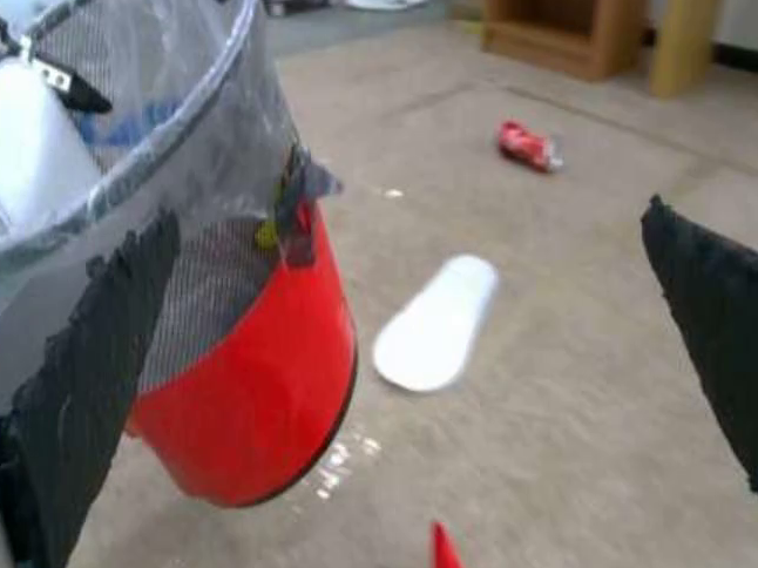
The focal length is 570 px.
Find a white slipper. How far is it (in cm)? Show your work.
Pixel: (424, 346)
Opposite edges: (404, 307), (476, 337)
Size in pixels = sqrt((476 - 404)^2 + (337 - 307)^2) = 78 px
Actual size: about 10.0 cm
Distance = focal length * actual size / size in pixels = 570 * 10.0 / 78 = 73.1 cm
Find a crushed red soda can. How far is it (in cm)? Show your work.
Pixel: (537, 150)
Opposite edges: (498, 134), (563, 161)
Size in pixels = sqrt((563 - 498)^2 + (161 - 134)^2) = 70 px
Actual size: about 13.7 cm
Distance = focal length * actual size / size in pixels = 570 * 13.7 / 70 = 111.6 cm
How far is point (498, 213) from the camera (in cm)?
101.7
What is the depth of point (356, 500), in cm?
55.6
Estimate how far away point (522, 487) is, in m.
0.571
